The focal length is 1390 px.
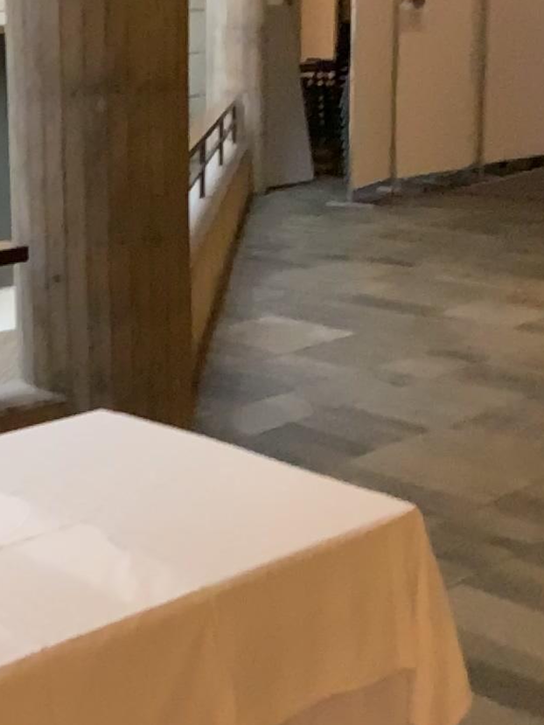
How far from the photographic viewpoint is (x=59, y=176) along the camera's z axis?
3871 mm

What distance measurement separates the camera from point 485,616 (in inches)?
151

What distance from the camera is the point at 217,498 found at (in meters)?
2.51

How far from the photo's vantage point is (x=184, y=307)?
437 centimetres

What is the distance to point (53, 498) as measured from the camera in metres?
2.52

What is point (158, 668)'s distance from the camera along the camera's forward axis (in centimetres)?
203

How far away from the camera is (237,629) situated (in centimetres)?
215

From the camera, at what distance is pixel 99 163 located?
3.85 metres
